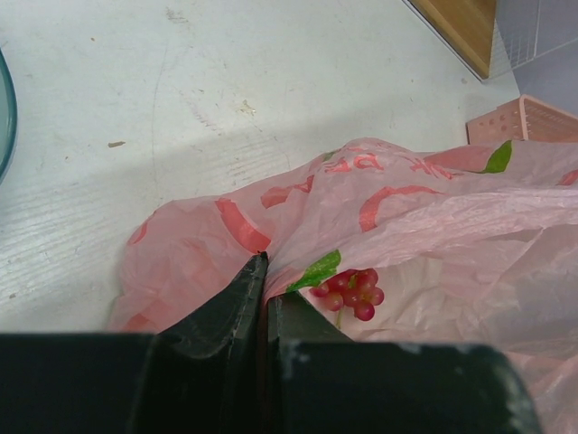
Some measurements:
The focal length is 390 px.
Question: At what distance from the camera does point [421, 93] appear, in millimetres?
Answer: Approximately 531 millimetres.

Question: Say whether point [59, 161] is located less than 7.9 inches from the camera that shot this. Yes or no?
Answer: no

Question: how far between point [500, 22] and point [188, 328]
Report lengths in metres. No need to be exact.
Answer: Somewhere around 0.87 metres.

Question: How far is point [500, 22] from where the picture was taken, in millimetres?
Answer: Point [500, 22] sits about 737 millimetres away.

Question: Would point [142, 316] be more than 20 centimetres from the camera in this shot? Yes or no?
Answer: yes

